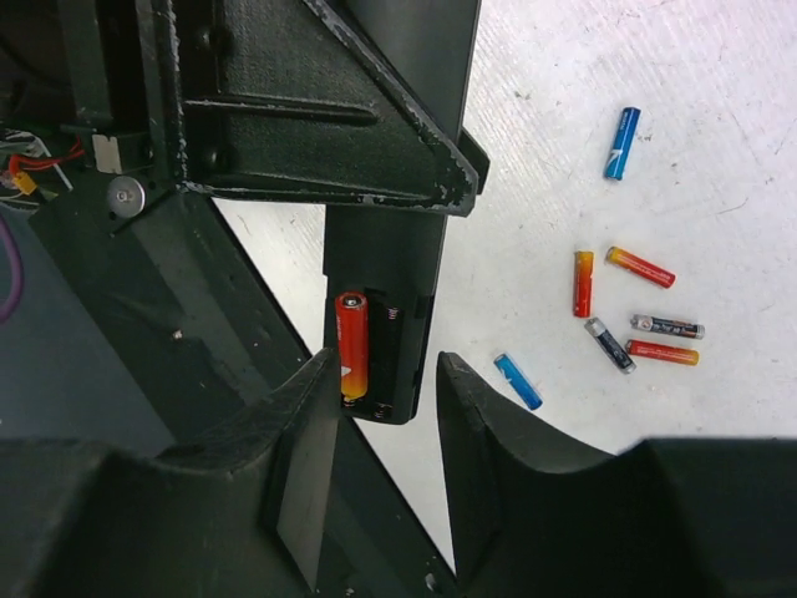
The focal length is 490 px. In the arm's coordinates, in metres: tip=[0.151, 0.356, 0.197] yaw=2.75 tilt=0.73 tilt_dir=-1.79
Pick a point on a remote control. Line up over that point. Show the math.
Remote control: pixel (399, 268)
Where the gripper would land: (395, 343)
Offset right in the picture ~ 0.002 m
Offset up in the picture ~ 0.027 m
Picture right, in the arm's axes = (cos(yaw), sin(yaw)) = (cos(2.75), sin(2.75)) = (-0.924, 0.382)
Picture up, in the arm's axes = (-sin(yaw), cos(yaw)) = (-0.382, -0.924)
Move = offset right * picture right + offset up * picture up = 0.002 * (-0.924, 0.382) + 0.027 * (-0.382, -0.924) = (-0.012, -0.024) m
New position = tip + move = (0.151, 0.356) + (-0.012, -0.024) = (0.139, 0.332) m
Distance to move = sqrt((-0.012)**2 + (-0.024)**2) = 0.027 m
Lined up before moving (within 0.02 m)? 0.027 >= 0.02, so no
